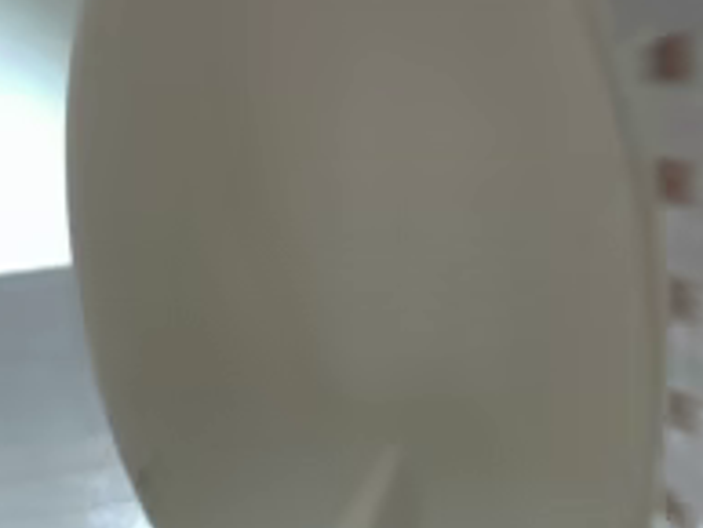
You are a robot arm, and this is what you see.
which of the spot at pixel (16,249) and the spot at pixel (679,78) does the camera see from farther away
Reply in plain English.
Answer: The spot at pixel (16,249) sits farther back.
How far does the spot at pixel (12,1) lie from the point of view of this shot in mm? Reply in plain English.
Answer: Depth: 163 mm.
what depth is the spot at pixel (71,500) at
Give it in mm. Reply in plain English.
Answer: The depth is 175 mm.
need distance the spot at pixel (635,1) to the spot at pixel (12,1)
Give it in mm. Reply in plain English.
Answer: Straight line: 82 mm.
